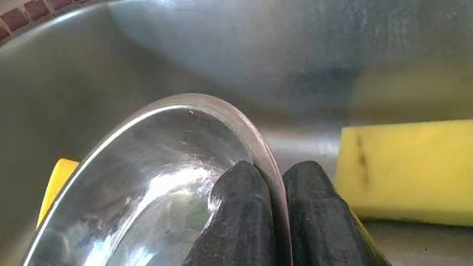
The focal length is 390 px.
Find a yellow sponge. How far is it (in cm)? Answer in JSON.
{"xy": [416, 171], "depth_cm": 24.1}
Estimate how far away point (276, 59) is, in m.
0.266
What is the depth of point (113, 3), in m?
0.286
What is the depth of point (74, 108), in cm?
32.4
